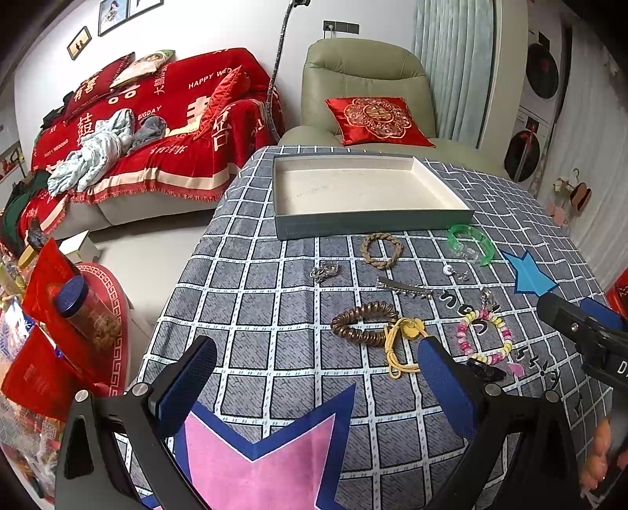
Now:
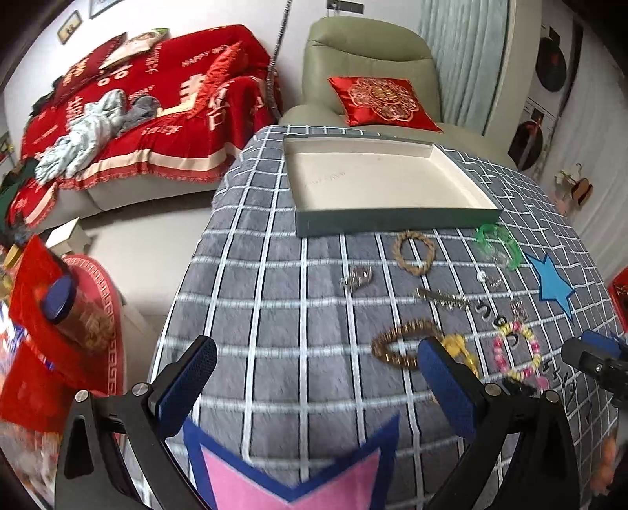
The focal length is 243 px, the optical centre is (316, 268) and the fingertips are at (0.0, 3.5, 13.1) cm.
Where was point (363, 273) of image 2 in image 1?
[331, 266]
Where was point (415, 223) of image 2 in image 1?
[386, 226]
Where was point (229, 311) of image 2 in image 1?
[217, 296]
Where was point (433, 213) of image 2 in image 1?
[402, 215]
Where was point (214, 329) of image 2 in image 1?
[204, 310]
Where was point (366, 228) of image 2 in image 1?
[340, 232]
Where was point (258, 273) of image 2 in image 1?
[244, 267]
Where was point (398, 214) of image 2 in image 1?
[367, 216]
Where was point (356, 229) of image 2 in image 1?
[331, 233]
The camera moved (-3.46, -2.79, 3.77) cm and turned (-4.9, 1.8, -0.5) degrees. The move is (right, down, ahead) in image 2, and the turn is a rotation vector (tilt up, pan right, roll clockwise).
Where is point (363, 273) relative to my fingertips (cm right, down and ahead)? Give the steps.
In image 1: (331, 266)
Lens distortion: small
With the camera's turn undone = (331, 266) rotated by (4.9, -1.8, 0.5) degrees = (324, 245)
Disparity in x = 324 - 363 = -39 px
Pixels from centre = 324 - 316 = 8 px
Depth = (focal length * move right - pixels from centre * move ahead) / disparity = (243 * (-3.46) - 8 * 3.77) / (-39) = (-840.78 - 30.16) / (-39) = -870.94 / (-39) = 22.3 cm
Right of the camera = (x - centre x) * depth / focal length = (363 - 316) * 22.3 / 243 = 4.3 cm
Down from the camera = (y - centre y) * depth / focal length = (273 - 268) * 22.3 / 243 = 0.5 cm
From the fingertips = (right, down, depth) - fingertips = (4.3, 0.5, 22.3) - (0.0, 3.5, 13.1) = (4.3, -3.0, 9.2) cm
Between the fingers? no
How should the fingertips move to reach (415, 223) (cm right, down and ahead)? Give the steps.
In image 1: (386, 226)
Lens distortion: too large to triangulate
Depth by eye ~ 25.5 cm
Right of the camera ~ 11.1 cm
Down from the camera ~ -5.1 cm
From the fingertips = (right, down, depth) - fingertips = (11.1, -5.1, 25.5) - (0.0, 3.5, 13.1) = (11.1, -8.6, 12.4) cm
Between the fingers? no
